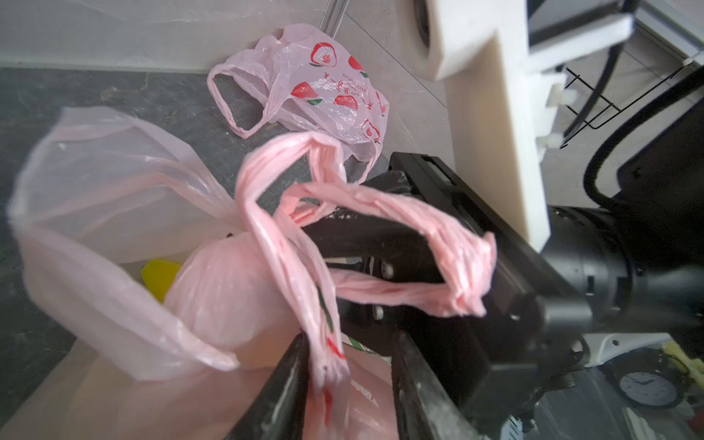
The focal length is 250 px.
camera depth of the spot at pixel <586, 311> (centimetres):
5.8
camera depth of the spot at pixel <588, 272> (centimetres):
9.2
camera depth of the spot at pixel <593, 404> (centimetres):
52.3
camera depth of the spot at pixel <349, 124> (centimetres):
56.8
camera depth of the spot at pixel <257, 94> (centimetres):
49.4
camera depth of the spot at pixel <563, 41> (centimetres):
6.1
